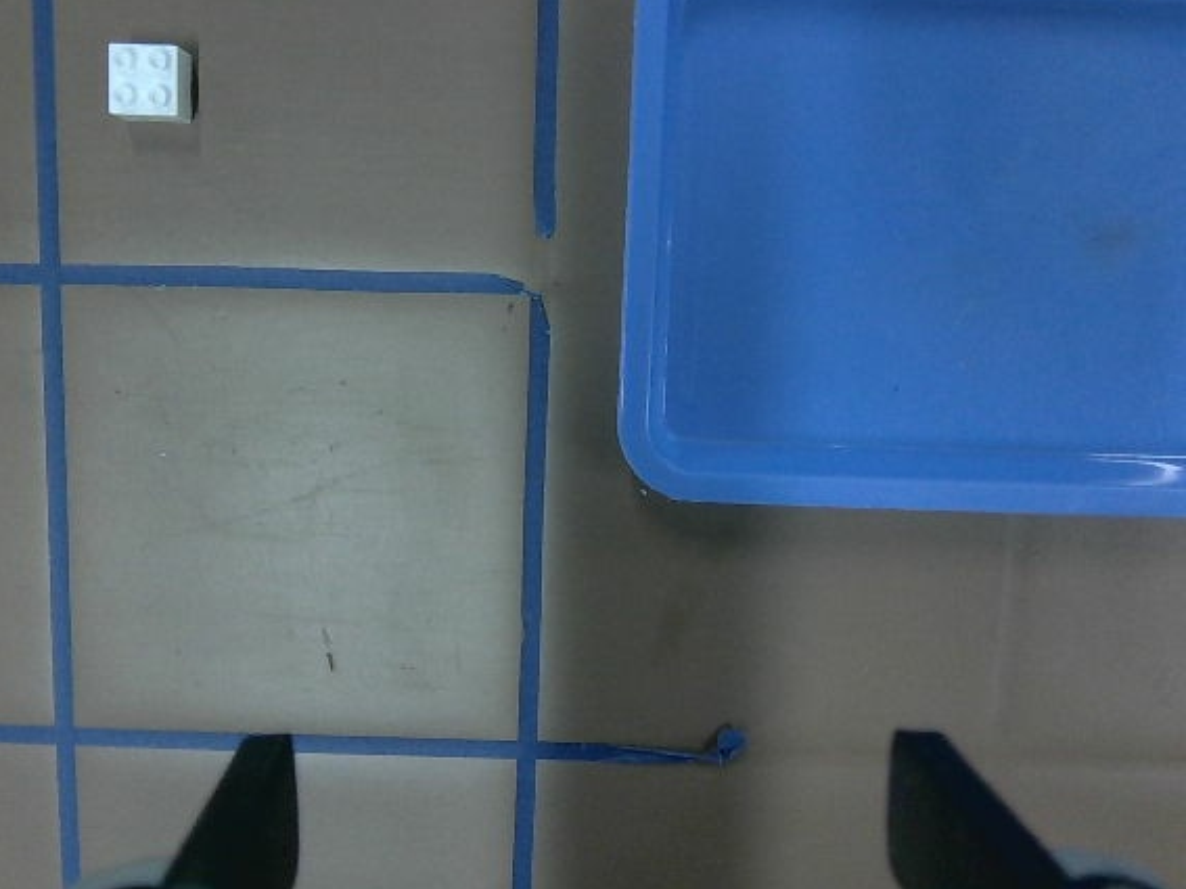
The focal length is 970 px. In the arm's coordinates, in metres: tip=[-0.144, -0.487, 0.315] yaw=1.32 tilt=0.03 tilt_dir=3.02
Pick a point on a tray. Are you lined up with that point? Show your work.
Tray: at (904, 270)
Going straight down, the gripper lands at: (555, 458)
Gap right in the image ≈ 0.170 m
Gap up in the image ≈ 0.089 m
Image right, in the arm's axes = (cos(yaw), sin(yaw)) = (cos(1.32), sin(1.32)) = (0.248, 0.969)
Image up, in the arm's axes = (-sin(yaw), cos(yaw)) = (-0.969, 0.248)
Move = gap right × image right + gap up × image up = 0.170 × (0.248, 0.969) + 0.089 × (-0.969, 0.248) = (-0.044, 0.187) m
Goal = tip + move = (-0.144, -0.487) + (-0.044, 0.187) = (-0.188, -0.300) m
Distance to move = √((-0.044)² + 0.187²) = 0.192 m
Lined up (within 0.02 m)? 0.192 ≥ 0.02, so no
